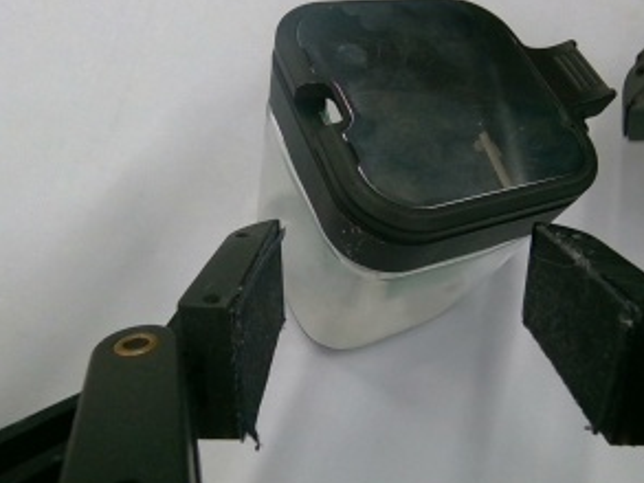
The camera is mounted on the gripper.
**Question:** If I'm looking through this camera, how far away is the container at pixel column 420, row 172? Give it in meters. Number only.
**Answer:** 0.107

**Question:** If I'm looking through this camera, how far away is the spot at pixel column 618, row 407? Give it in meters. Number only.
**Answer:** 0.072

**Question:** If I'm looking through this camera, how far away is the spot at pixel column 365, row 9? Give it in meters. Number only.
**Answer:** 0.131

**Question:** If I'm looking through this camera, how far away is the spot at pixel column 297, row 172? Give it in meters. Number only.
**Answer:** 0.118

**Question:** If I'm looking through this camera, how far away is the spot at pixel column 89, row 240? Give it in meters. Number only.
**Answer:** 0.179

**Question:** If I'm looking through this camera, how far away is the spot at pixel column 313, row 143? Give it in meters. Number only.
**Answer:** 0.113

